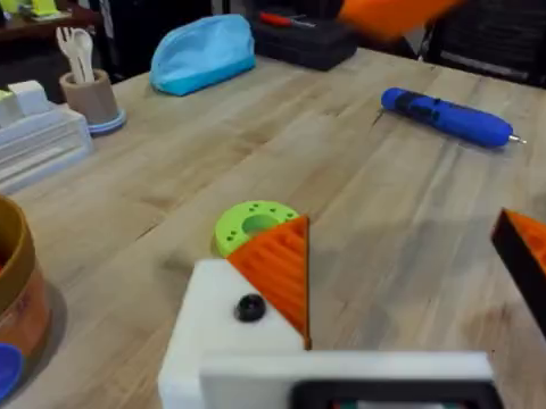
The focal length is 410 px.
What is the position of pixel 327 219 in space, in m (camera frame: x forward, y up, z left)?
(0.450, -0.017, -0.060)

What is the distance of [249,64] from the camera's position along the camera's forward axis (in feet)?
2.602

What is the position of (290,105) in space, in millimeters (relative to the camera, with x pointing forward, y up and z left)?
(687, 165, -30)

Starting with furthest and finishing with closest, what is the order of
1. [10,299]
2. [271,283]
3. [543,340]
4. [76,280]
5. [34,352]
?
[76,280] > [543,340] > [34,352] > [10,299] > [271,283]

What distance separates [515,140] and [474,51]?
1195 millimetres

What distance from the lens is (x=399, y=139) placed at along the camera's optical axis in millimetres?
608

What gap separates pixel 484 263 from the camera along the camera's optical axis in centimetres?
40.2

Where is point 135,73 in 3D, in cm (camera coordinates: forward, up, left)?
(288.7, 89.0, 92.4)

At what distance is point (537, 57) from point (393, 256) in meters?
1.453

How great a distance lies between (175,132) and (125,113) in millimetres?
100

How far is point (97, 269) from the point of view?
15.12 inches

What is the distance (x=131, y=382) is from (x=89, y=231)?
0.180 metres

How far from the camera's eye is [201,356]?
13.0 cm

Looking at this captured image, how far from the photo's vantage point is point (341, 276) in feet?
1.260

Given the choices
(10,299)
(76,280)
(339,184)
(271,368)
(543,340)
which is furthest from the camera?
(339,184)

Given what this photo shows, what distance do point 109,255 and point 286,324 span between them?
0.991 feet

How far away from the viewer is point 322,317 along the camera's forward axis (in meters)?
0.346

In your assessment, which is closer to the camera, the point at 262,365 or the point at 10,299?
the point at 262,365

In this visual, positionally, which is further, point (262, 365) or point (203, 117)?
point (203, 117)

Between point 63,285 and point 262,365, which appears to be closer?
point 262,365

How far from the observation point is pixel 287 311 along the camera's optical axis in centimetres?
14.7

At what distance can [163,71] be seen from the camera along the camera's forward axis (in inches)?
26.48

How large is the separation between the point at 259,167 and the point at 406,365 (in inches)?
17.06
